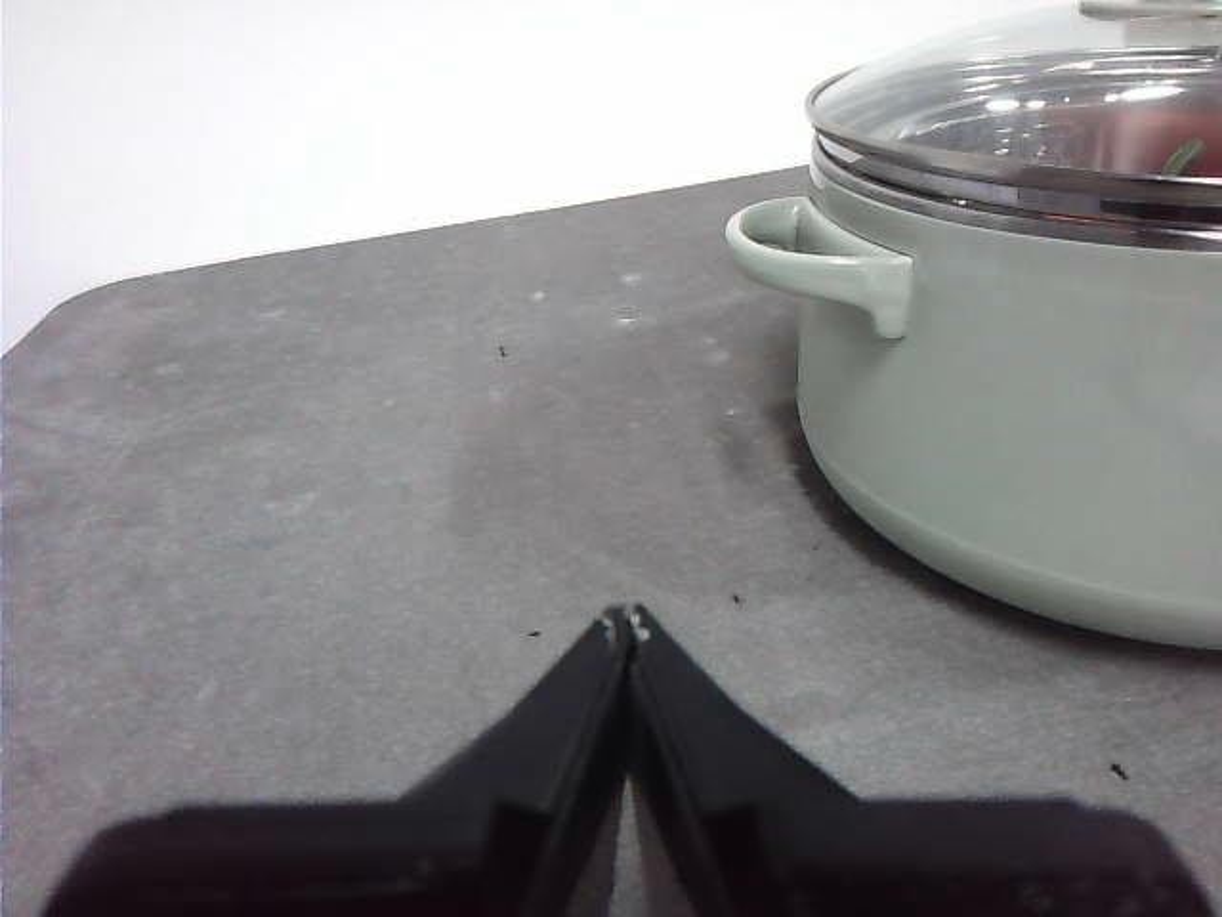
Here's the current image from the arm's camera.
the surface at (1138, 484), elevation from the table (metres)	0.072
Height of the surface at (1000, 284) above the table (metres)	0.119
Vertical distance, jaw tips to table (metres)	0.118
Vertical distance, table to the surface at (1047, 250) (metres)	0.129
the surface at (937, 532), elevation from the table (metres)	0.036
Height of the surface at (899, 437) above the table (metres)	0.064
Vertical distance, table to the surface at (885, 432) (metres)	0.063
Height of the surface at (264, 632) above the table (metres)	0.000
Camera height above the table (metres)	0.211
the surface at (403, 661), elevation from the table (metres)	0.000
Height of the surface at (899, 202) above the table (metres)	0.134
